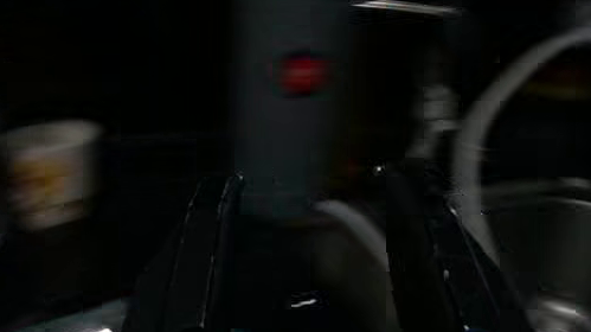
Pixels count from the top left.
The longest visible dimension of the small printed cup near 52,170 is 108 millimeters.
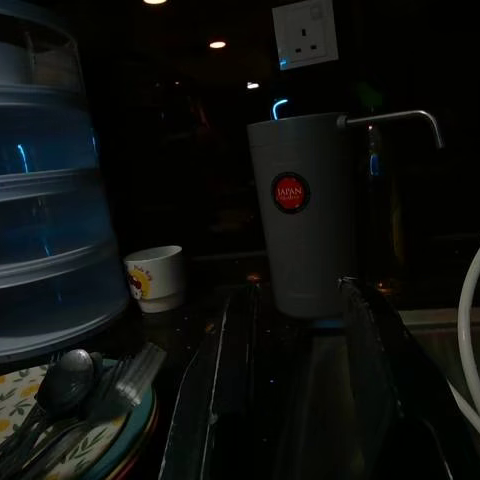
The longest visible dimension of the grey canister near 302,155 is 235 millimeters.
